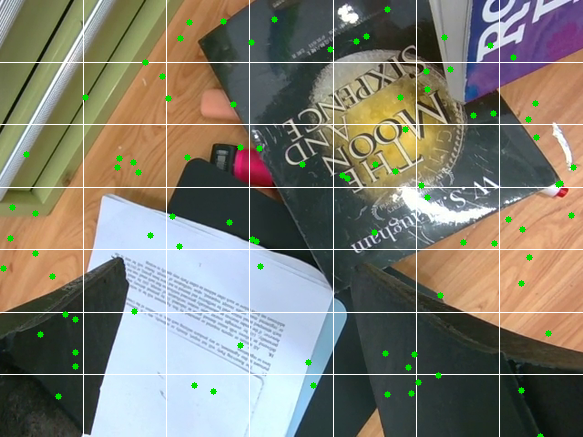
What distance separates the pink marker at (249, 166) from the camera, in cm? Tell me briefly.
That's 31.0 centimetres.
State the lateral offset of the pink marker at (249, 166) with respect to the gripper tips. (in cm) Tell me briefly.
Probably 0.7 centimetres right.
